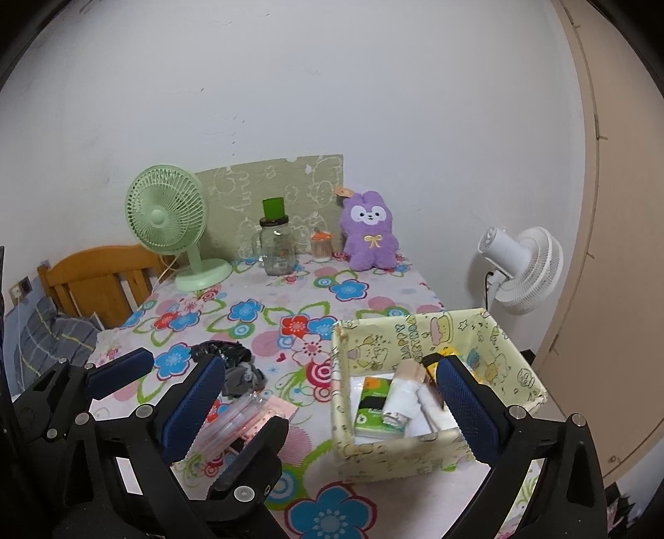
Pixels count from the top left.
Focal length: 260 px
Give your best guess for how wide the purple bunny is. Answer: about 11.8 centimeters
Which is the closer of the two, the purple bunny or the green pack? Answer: the green pack
